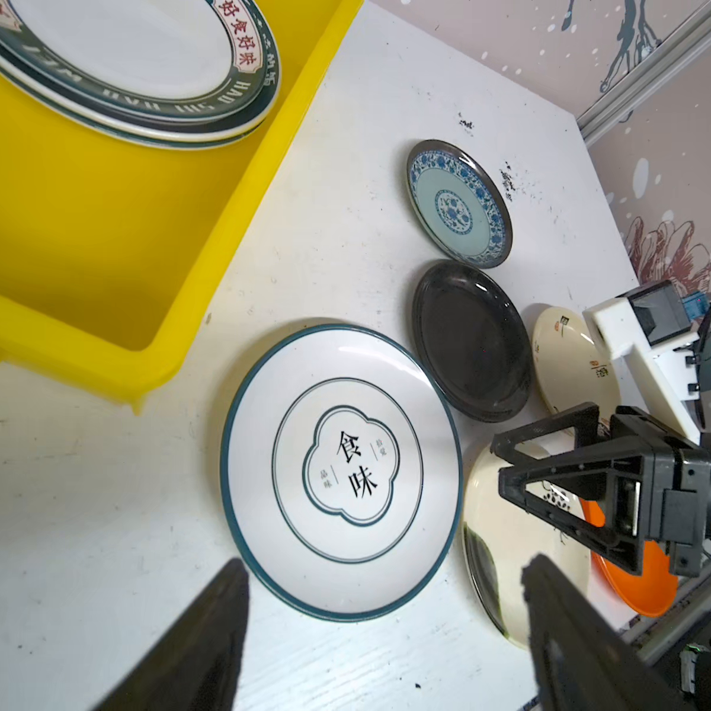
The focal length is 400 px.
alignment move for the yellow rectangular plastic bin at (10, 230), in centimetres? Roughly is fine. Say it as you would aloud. Twenty-one centimetres to the left, then four centimetres up.
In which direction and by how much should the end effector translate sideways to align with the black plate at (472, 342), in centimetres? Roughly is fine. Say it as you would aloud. Nine centimetres to the right.
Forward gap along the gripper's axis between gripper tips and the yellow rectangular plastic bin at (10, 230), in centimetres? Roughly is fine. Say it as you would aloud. Sixteen centimetres.
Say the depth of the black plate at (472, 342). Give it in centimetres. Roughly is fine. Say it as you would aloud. Thirty-nine centimetres.
